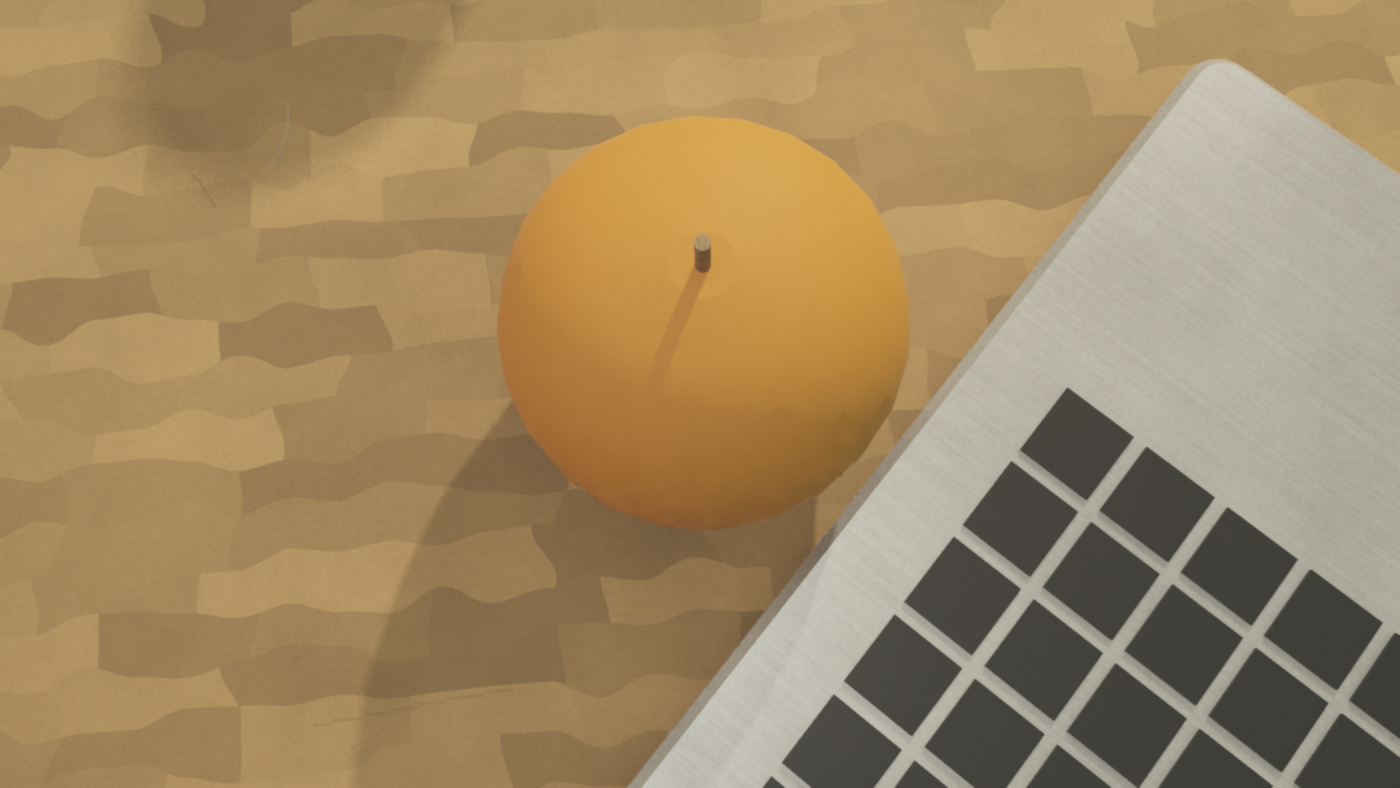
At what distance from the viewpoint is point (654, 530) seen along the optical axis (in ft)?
0.775

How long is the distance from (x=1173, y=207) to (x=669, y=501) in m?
0.127

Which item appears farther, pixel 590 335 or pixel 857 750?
pixel 857 750

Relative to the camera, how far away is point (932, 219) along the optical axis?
0.250 meters

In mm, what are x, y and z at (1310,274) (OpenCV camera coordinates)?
(124, -24, 234)

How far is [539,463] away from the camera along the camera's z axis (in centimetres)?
23.9

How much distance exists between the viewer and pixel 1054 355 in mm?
231

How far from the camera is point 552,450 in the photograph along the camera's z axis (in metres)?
0.196

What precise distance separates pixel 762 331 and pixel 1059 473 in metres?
0.082

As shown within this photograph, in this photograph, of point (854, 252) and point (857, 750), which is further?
point (857, 750)

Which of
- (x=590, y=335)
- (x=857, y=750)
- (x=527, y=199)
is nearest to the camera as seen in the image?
(x=590, y=335)

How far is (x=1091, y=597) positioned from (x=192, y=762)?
17.8 cm

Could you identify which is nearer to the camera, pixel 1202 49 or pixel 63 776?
pixel 63 776

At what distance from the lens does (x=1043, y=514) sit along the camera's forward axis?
0.733 ft

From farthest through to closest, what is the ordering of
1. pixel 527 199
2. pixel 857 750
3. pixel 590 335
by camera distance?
1. pixel 527 199
2. pixel 857 750
3. pixel 590 335

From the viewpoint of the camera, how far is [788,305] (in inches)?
6.97

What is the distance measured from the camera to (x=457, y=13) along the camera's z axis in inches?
10.28

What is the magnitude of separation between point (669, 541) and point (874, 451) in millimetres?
46

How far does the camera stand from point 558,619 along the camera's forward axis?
23.3 centimetres

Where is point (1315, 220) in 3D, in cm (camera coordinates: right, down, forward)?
(12.7, -3.6, 23.7)

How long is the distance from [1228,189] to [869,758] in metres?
0.137

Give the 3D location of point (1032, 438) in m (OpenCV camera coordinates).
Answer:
(0.065, 0.009, 0.227)

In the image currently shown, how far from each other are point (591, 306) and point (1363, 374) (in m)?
0.158
